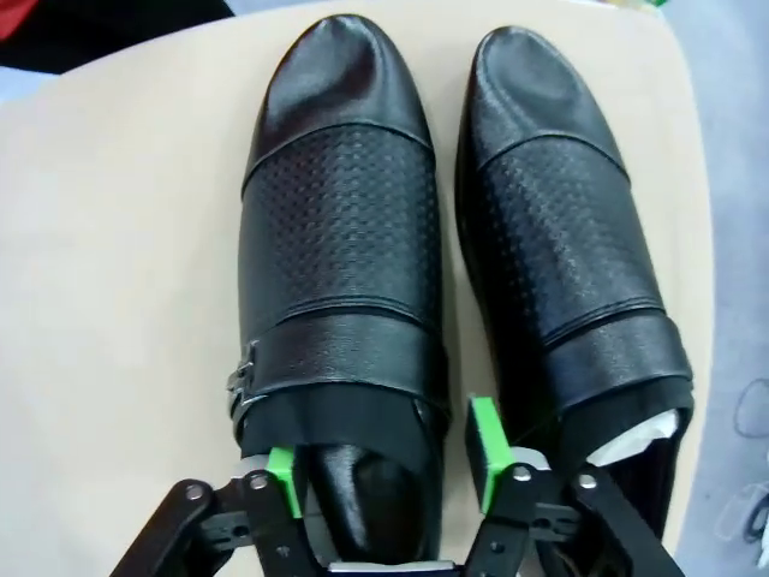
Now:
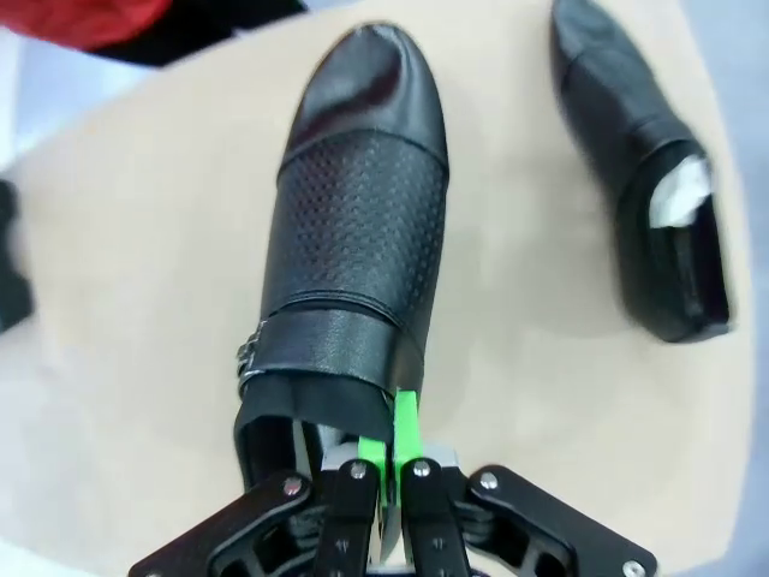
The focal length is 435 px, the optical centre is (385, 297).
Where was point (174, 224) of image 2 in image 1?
out of view
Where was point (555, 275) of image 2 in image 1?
hidden
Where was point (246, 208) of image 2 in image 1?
[30, 329]
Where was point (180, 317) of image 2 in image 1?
out of view
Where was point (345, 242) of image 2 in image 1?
moved
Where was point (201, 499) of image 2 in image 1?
out of view
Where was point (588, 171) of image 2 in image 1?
[483, 335]
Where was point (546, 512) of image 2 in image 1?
on the gripper
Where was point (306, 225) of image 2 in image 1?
moved
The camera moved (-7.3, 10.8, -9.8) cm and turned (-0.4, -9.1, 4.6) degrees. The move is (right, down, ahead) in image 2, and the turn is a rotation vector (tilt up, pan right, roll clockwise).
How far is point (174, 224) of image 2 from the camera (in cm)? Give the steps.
Same point in image 1: out of view, so can't triangulate
Estimated depth ~ 35.2 cm
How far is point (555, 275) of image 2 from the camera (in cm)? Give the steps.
Same point in image 1: hidden, so can't triangulate
Estimated depth ~ 31.1 cm
